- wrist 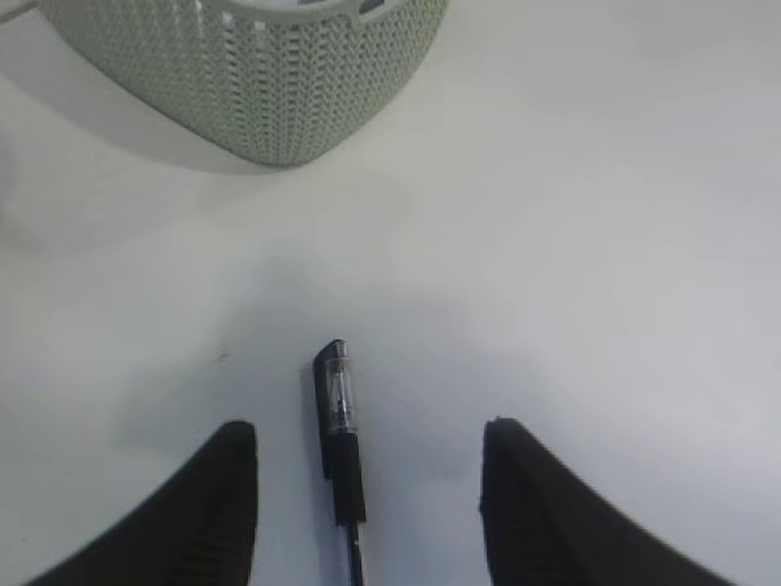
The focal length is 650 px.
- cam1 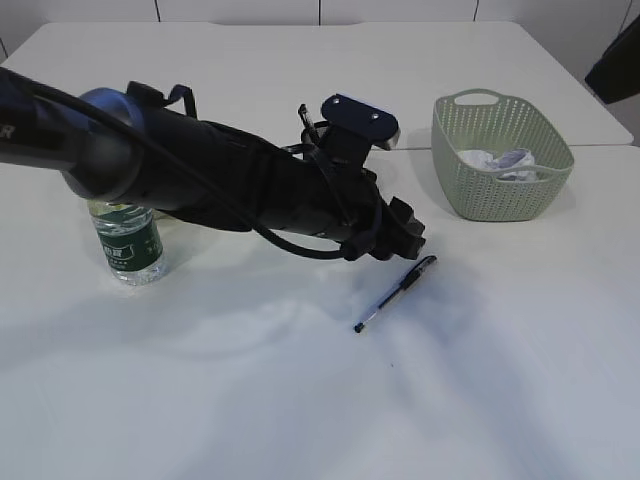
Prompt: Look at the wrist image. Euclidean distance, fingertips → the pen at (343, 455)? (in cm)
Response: Approx. 11.2 cm

